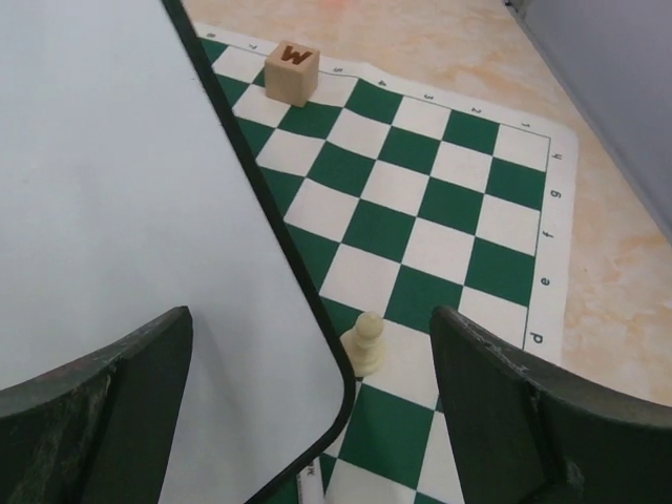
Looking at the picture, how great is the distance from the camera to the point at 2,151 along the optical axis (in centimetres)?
12.8

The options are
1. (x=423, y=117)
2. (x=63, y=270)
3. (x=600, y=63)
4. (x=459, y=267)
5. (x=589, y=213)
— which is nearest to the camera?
(x=63, y=270)

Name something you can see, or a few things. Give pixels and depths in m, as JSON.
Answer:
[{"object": "chess mat", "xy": [425, 210], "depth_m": 0.285}]

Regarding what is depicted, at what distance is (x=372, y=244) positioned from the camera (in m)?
0.268

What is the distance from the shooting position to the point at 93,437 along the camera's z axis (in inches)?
3.08

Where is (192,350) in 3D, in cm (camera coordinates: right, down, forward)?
(-4.4, 3.0, 13.7)

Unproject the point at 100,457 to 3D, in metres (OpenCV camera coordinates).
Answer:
(-0.043, 0.037, 0.081)

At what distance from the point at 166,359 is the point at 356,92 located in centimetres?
27.8

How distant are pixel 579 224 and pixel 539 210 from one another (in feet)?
0.085

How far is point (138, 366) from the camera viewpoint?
9.7 cm

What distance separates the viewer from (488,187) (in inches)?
11.84

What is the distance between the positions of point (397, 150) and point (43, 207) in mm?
229

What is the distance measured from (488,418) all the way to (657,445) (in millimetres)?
50

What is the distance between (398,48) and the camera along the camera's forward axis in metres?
0.381

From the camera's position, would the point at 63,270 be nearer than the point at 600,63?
Yes

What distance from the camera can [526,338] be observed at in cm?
24.2

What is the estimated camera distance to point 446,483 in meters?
0.200

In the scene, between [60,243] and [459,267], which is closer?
[60,243]
